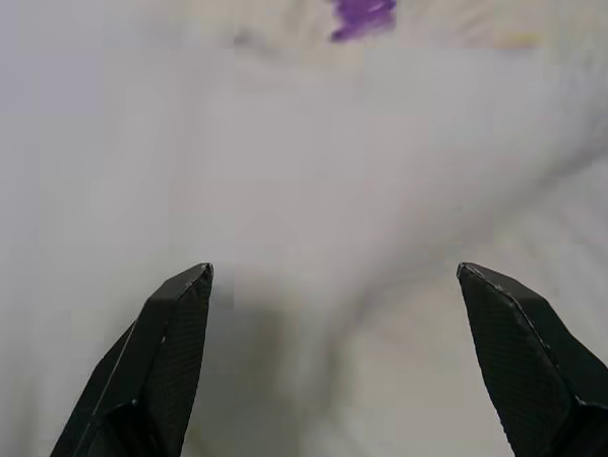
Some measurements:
Input: Taking the point at column 605, row 396 as the closer one, how much farther is the point at column 369, row 437?
A) 6.0cm
B) 3.3cm
C) 10.8cm
D) 19.4cm
Output: D
Input: Order the point at column 150, row 436 and the point at column 500, row 391 by distance to the camera: which is closest?
A) the point at column 150, row 436
B) the point at column 500, row 391
Output: A
Input: Give the 3D distance separating the point at column 369, row 437 and the point at column 148, row 405.
A) 8.2cm
B) 37.8cm
C) 13.6cm
D) 22.7cm
Output: D
Input: Which is closer to where the photo was taken from, the point at column 502, row 423 or the point at column 148, row 405?
A) the point at column 148, row 405
B) the point at column 502, row 423
Output: A
Input: What's the depth to the point at column 117, row 344?
A) 7.7cm
B) 4.0cm
Output: A
Input: How far does the point at column 150, row 436 sit from the point at column 117, row 344?
Output: 1.8cm
